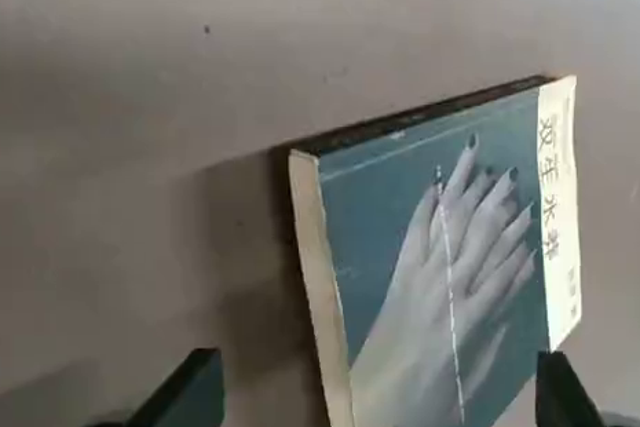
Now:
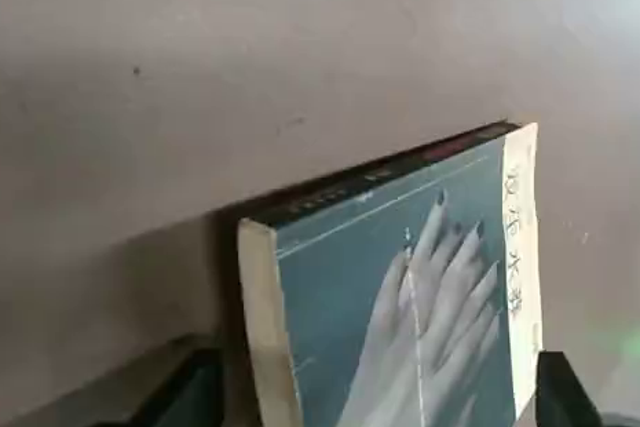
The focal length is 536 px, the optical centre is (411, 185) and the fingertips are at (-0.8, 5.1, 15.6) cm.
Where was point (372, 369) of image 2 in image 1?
[405, 286]
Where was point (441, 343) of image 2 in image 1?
[472, 272]
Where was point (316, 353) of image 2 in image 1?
[354, 264]
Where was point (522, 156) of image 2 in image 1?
[559, 107]
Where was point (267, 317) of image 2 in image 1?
[313, 229]
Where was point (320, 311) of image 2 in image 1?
[358, 231]
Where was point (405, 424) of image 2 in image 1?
[436, 340]
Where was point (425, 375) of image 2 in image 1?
[457, 298]
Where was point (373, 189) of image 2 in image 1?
[406, 129]
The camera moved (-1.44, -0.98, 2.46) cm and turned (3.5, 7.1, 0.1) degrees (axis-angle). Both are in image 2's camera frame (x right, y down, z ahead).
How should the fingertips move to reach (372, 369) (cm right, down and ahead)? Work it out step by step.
Same point in image 1: (405, 286)
Lens distortion: small
With the camera's turn undone = (405, 286) rotated by (-3.5, -7.1, -0.1) degrees = (338, 322)
Shift in y = 322 - 369 = -47 px
Pixels from centre = 322 - 185 = 137 px
Depth = (focal length × move down - pixels from centre × move ahead) / shift = (536 × (-0.98) - 137 × 2.46) / (-47) = (-525.28 - 337.02) / (-47) = -862.3 / (-47) = 18.3 cm
Right of the camera = (x - centre x) × depth / focal length = (372 - 411) × 18.3 / 536 = -1.3 cm
Down from the camera = (y - centre y) × depth / focal length = (369 - 185) × 18.3 / 536 = 6.3 cm
From the fingertips = (right, down, depth) - fingertips = (-1.3, 6.3, 18.3) - (-0.8, 5.1, 15.6) = (-0.5, 1.2, 2.7) cm
Between the fingers? no
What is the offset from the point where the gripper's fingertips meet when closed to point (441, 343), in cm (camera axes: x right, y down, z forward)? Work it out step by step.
Same point in image 1: (472, 272)
Lens distortion: small
With the camera's turn undone = (472, 272) rotated by (-3.5, -7.1, -0.1) degrees = (406, 305)
Shift in y = 305 - 343 = -38 px
Pixels from centre = 305 - 185 = 120 px
Depth = (focal length × move down - pixels from centre × move ahead) / shift = (536 × (-0.98) - 120 × 2.46) / (-38) = (-525.28 - 295.2) / (-38) = -820.48 / (-38) = 21.6 cm
Right of the camera = (x - centre x) × depth / focal length = (441 - 411) × 21.6 / 536 = 1.2 cm
Down from the camera = (y - centre y) × depth / focal length = (343 - 185) × 21.6 / 536 = 6.4 cm
From the fingertips = (right, down, depth) - fingertips = (1.2, 6.4, 21.6) - (-0.8, 5.1, 15.6) = (2.0, 1.3, 6.0) cm
Between the fingers? no
